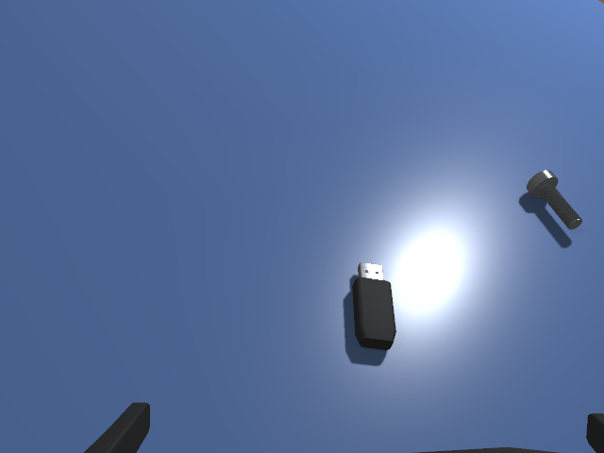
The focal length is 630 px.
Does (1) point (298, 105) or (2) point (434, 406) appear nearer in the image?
(2) point (434, 406)

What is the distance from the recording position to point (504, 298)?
33.8cm

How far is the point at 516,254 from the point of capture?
365mm

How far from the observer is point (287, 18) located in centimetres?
49.5

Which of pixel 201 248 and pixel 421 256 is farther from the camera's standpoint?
pixel 421 256

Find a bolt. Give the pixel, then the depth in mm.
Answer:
(552, 197), 391 mm

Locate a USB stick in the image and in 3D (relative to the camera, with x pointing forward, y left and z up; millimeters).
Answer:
(373, 309), at (300, -34, -39)

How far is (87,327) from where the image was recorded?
0.273 meters

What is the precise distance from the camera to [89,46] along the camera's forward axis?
0.411 metres

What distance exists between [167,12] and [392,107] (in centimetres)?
17.6

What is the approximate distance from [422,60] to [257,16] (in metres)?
0.134

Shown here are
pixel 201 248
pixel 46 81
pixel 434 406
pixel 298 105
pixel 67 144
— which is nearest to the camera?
pixel 434 406

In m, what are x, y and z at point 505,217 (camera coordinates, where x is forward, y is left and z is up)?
(0.386, -0.126, 0.006)

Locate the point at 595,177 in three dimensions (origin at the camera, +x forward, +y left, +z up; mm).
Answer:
(439, -208, 34)

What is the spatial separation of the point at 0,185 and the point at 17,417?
126 mm

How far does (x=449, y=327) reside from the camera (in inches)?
12.44

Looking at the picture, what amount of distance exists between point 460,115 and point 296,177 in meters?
0.155

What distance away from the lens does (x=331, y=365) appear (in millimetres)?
286

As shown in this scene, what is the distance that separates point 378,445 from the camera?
0.864ft
